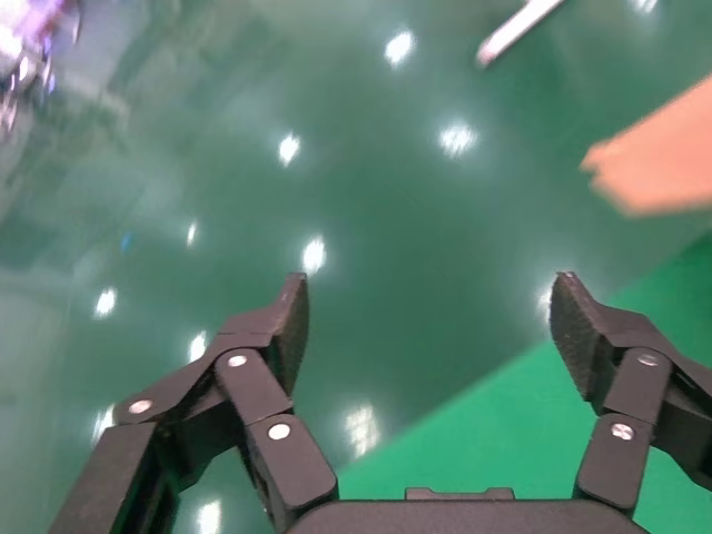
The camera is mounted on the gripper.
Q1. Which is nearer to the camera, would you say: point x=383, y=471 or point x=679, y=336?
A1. Point x=679, y=336 is in front.

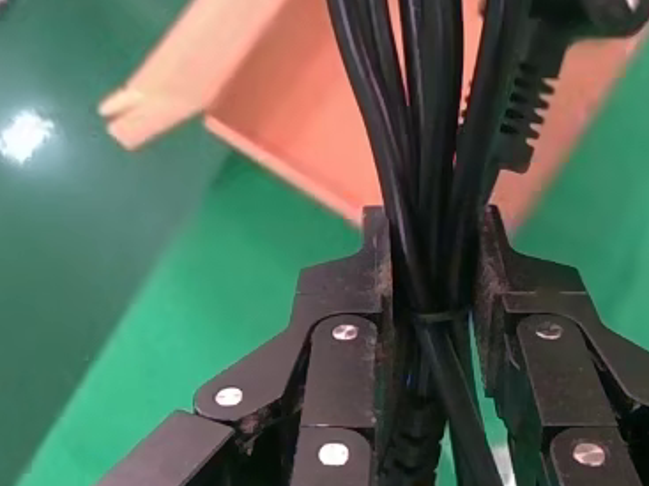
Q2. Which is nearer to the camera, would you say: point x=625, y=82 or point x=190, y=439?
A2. Point x=190, y=439 is in front.

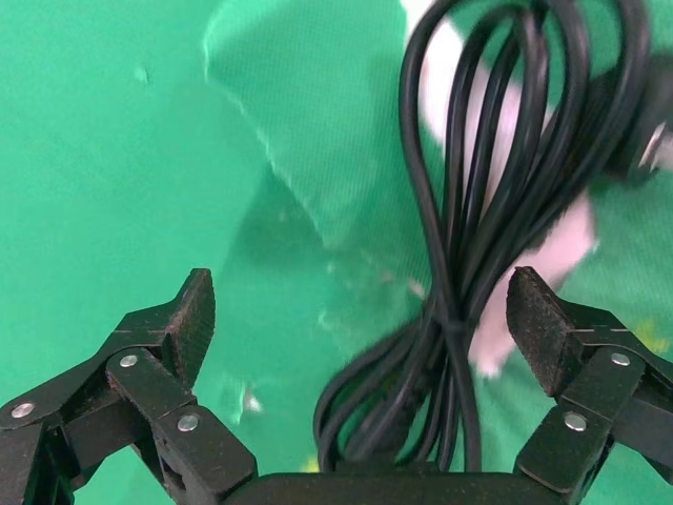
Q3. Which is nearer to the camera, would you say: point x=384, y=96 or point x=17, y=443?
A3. Point x=17, y=443 is in front.

